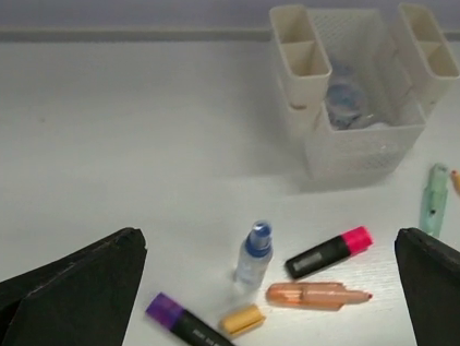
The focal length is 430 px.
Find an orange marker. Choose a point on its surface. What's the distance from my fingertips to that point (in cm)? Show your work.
Where the fingertips would meet: pixel (268, 236), depth ≈ 14.9 cm
Orange marker: pixel (324, 295), depth ≈ 45.9 cm
Forward = object depth − fingertip depth = 45.9 − 14.9 = 31.0 cm
Right of the fingertips ≈ 4.8 cm
Down from the fingertips ≈ 9.7 cm
Distance = √(forward² + right² + down²) = √(31.0² + 4.8² + 9.7²) = 32.8 cm
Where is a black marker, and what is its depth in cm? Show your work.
Location: (177, 319)
Opposite edges: (186, 343), (202, 321)
Size in the image = √((202 − 186)² + (343 − 321)²) = 27 px
Real size ≈ 2.6 cm
Depth = focal length × real size / size in the image = 430 × 2.6 / 27 = 41.4 cm
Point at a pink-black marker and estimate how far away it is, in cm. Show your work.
Location: (355, 240)
Opposite edges: (288, 271), (370, 234)
Size in the image = √((370 − 288)² + (271 − 234)²) = 90 px
Real size ≈ 10.7 cm
Depth = focal length × real size / size in the image = 430 × 10.7 / 90 = 51.1 cm
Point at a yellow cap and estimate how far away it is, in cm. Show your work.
Location: (246, 319)
Opposite edges: (223, 329), (261, 312)
Size in the image = √((261 − 223)² + (329 − 312)²) = 42 px
Real size ≈ 4.1 cm
Depth = focal length × real size / size in the image = 430 × 4.1 / 42 = 42.0 cm
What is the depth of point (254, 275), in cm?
42.4
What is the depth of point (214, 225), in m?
0.493
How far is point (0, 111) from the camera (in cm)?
52.2
